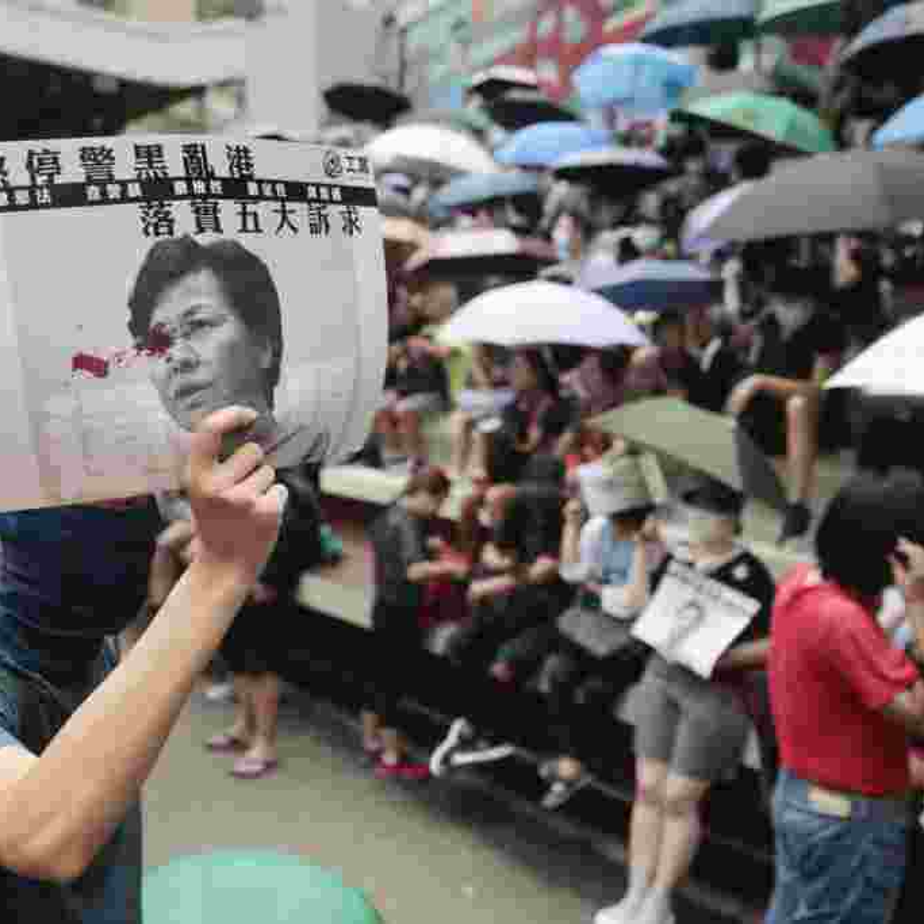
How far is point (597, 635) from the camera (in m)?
4.402
